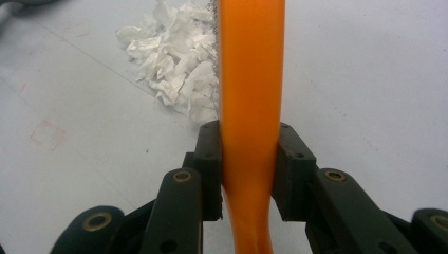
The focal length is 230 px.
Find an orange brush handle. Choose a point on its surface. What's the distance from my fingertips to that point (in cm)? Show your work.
Where the fingertips would meet: pixel (241, 140), depth ≈ 11.2 cm
Orange brush handle: pixel (250, 29), depth ≈ 7.5 cm
Ahead = object depth - fingertip depth = 7.5 - 11.2 = -3.7 cm
Right of the fingertips ≈ 0.0 cm
Down from the fingertips ≈ -3.8 cm
Straight-line distance = √(ahead² + right² + down²) = √((-3.7)² + 0.0² + (-3.8)²) = 5.3 cm
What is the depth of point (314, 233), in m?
0.071
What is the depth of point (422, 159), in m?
0.163
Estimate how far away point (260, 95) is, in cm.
8.0
